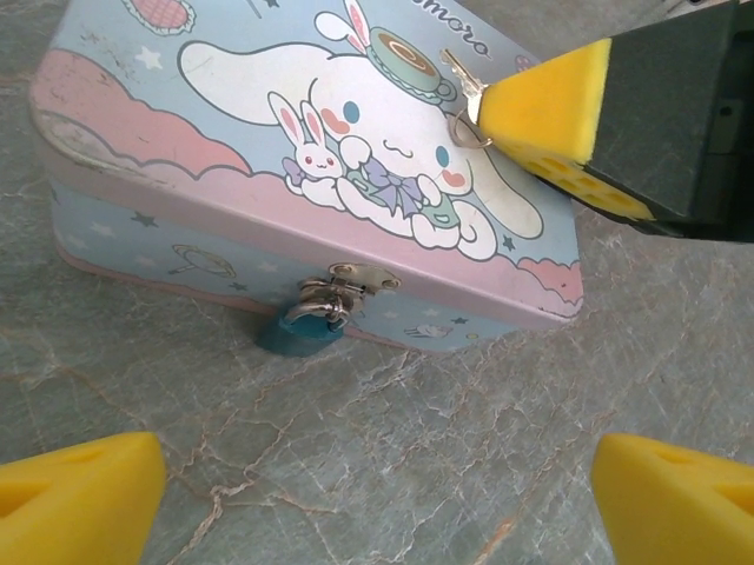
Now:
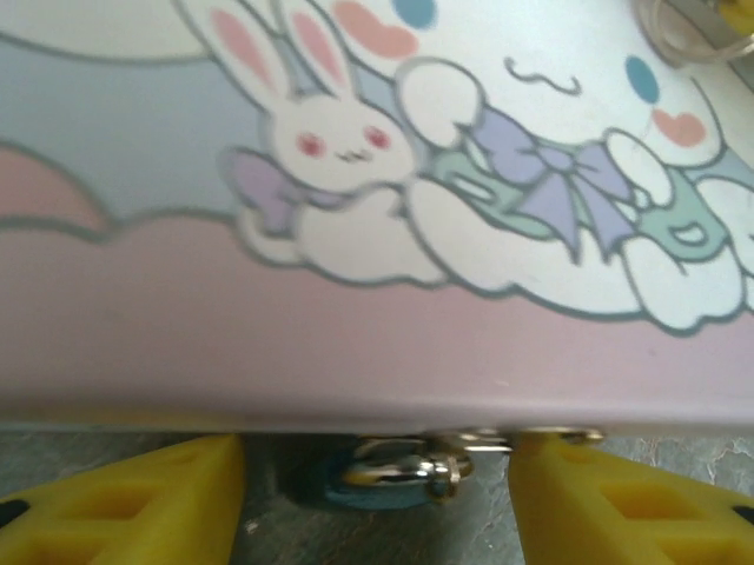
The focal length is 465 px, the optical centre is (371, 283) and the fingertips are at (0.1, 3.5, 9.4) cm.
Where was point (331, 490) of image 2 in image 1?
[284, 324]
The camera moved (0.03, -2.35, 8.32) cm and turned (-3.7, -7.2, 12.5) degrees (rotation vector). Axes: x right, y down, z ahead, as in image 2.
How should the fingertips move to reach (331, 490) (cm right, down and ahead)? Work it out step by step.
Same point in image 1: (284, 324)
Lens distortion: small
With the camera's turn undone = (284, 324) rotated by (3.7, 7.2, -12.5) degrees = (351, 305)
Disparity in y = 305 - 490 = -185 px
Pixels from centre = 305 - 283 = 22 px
Depth = (focal length * move down - pixels from centre * move ahead) / disparity = (465 * (-2.35) - 22 * 8.32) / (-185) = (-1092.75 - 183.04) / (-185) = -1275.79 / (-185) = 6.9 cm
Right of the camera = (x - centre x) * depth / focal length = (331 - 371) * 6.9 / 465 = -0.6 cm
Down from the camera = (y - centre y) * depth / focal length = (490 - 283) * 6.9 / 465 = 3.1 cm
From the fingertips = (right, down, depth) - fingertips = (-0.6, 3.1, 6.9) - (0.1, 3.5, 9.4) = (-0.7, -0.4, -2.5) cm
Between the fingers? maybe
